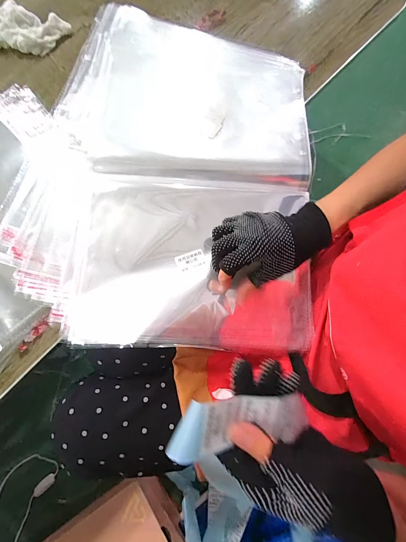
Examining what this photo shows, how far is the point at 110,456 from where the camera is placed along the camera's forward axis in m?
0.281

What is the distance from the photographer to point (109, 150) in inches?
14.09

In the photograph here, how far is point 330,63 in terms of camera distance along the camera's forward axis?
44.0 cm

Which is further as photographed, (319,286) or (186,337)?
(319,286)

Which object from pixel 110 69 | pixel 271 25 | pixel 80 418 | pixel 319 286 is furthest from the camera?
pixel 271 25

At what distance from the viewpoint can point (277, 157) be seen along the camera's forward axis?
0.384m

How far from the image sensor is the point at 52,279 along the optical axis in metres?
0.316

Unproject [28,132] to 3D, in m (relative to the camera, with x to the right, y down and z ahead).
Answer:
(-0.254, -0.200, 0.369)

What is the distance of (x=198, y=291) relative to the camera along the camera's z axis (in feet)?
1.067

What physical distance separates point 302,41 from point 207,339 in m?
0.514

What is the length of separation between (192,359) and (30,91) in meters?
0.456

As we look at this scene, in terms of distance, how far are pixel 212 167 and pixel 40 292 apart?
0.277 metres

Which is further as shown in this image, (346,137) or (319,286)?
(346,137)

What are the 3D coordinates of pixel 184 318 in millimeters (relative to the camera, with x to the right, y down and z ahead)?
(-23, 58, 307)

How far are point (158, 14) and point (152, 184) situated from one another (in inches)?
13.11

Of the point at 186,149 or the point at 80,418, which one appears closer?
the point at 80,418

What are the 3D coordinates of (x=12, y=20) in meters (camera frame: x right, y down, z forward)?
(-0.293, -0.384, 0.394)

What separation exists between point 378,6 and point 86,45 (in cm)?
51.8

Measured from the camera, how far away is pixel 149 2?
455 millimetres

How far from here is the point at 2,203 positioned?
34.1cm

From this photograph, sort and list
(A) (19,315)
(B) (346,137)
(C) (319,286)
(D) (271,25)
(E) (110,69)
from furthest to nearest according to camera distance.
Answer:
1. (B) (346,137)
2. (D) (271,25)
3. (E) (110,69)
4. (C) (319,286)
5. (A) (19,315)

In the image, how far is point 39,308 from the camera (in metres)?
0.312

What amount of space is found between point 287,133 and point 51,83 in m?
0.365
